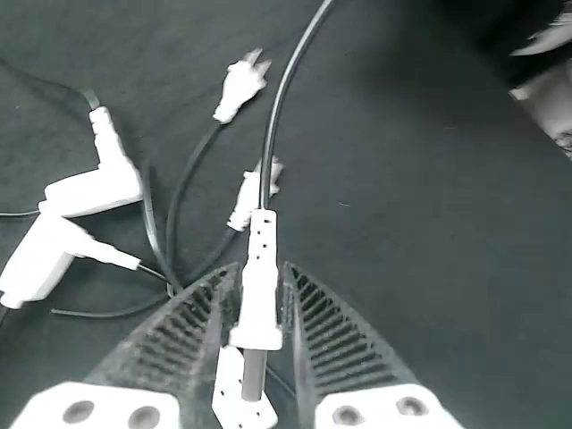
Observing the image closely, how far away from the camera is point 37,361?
24.0 centimetres

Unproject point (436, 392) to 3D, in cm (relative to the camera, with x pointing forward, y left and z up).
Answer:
(27.3, -10.4, -12.3)

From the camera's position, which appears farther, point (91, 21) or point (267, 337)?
point (91, 21)

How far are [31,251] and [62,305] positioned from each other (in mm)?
41

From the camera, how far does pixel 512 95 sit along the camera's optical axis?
318mm

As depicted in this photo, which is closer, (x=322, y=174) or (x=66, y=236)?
(x=66, y=236)

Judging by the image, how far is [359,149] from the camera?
0.959ft

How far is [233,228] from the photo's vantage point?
268 mm

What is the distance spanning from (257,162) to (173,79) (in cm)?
8.1

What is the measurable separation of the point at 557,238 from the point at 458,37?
170mm

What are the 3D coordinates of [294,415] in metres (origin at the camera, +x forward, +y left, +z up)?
(0.257, -0.008, -0.130)

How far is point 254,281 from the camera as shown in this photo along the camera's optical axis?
12.5 cm

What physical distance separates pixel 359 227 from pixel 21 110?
236 mm

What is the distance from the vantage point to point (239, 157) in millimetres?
278

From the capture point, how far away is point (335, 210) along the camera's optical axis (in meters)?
0.28

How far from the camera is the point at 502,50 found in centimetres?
32.7

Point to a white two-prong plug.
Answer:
[258,267]
